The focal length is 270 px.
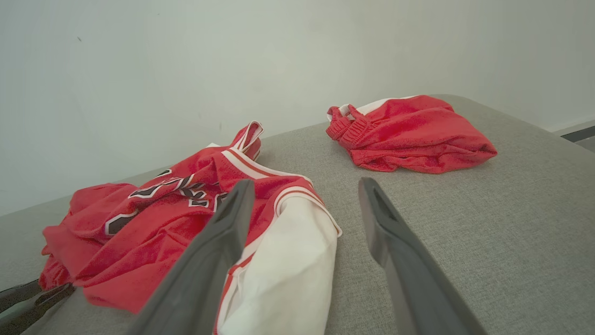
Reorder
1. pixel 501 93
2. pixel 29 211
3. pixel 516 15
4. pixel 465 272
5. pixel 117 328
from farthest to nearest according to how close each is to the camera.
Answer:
pixel 501 93
pixel 516 15
pixel 29 211
pixel 117 328
pixel 465 272

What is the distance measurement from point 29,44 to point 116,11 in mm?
192

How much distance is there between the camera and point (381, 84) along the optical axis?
1.977 ft

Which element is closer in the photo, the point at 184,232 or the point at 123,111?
the point at 184,232

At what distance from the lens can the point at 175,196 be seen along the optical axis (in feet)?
0.819

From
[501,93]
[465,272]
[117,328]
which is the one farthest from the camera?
[501,93]

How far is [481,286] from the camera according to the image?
0.534ft

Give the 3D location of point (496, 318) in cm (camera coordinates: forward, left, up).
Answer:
(14.4, -12.2, -9.2)

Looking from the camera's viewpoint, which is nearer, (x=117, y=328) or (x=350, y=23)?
(x=117, y=328)

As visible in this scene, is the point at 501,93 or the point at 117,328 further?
the point at 501,93

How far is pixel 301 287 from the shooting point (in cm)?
15.7

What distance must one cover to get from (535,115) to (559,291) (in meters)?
0.734

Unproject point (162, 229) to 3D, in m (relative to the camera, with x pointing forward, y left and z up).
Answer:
(0.211, 0.106, -0.049)

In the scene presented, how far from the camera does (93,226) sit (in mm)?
253

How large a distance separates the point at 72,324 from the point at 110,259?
70 millimetres

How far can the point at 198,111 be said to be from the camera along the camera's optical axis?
604mm

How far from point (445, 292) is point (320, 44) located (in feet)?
1.897

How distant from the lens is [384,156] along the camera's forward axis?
0.930ft

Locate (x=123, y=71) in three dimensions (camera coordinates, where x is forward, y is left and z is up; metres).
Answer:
(0.560, 0.356, 0.197)

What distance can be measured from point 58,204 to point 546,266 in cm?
62.1

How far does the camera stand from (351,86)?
1.969 ft

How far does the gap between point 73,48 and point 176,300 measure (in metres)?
0.682

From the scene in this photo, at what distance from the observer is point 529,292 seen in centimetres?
15.0
